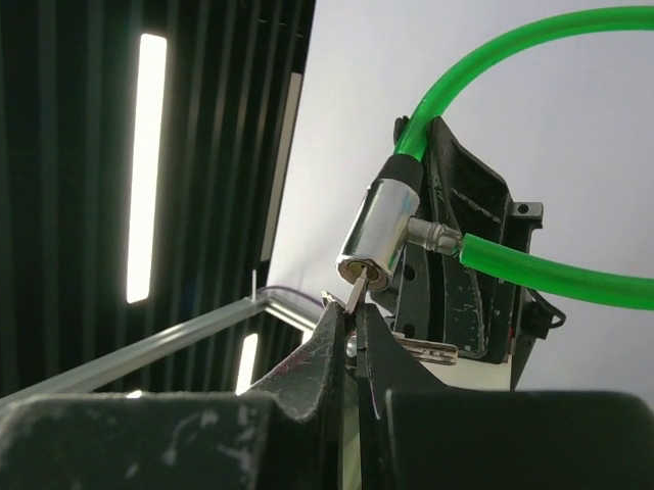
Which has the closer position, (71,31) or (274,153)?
(71,31)

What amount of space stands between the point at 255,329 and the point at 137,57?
1.78 metres

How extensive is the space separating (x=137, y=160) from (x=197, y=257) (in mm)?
651

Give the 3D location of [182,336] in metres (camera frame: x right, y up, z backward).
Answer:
(-0.258, -0.165, -0.823)

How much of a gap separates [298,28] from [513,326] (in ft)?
8.61

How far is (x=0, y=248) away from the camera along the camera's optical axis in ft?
5.43

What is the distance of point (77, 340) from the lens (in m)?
2.01

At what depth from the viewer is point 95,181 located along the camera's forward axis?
185.4cm

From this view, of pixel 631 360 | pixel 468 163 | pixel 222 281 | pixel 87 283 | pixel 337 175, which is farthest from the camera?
pixel 222 281

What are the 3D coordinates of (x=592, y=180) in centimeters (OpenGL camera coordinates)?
(39.3, 9.6, -61.8)

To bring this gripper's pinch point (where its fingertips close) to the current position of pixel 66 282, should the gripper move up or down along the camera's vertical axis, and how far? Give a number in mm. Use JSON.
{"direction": "down", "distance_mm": 134}

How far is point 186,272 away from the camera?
2.38 meters

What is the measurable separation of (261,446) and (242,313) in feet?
3.07

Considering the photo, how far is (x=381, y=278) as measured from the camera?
0.15 m

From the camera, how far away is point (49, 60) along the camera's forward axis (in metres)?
1.60

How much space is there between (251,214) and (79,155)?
1.03 meters

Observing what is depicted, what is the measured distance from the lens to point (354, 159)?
847 mm

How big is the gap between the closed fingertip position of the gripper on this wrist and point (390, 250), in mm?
24

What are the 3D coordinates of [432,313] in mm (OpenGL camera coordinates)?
(57, -37, -232)

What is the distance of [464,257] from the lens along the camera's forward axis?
164 mm

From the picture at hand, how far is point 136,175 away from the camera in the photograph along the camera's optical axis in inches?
77.42

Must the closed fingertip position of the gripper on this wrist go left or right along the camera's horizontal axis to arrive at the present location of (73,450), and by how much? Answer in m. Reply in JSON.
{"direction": "left", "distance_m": 0.028}

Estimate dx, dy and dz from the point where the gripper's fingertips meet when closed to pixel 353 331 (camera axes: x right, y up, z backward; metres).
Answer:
(-0.003, -0.003, 0.023)

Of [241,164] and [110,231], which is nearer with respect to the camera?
[110,231]

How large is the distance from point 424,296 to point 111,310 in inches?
85.20

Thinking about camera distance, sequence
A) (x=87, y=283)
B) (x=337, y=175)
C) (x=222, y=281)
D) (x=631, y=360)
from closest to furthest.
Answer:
(x=631, y=360) → (x=337, y=175) → (x=87, y=283) → (x=222, y=281)

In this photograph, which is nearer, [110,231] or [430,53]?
[430,53]
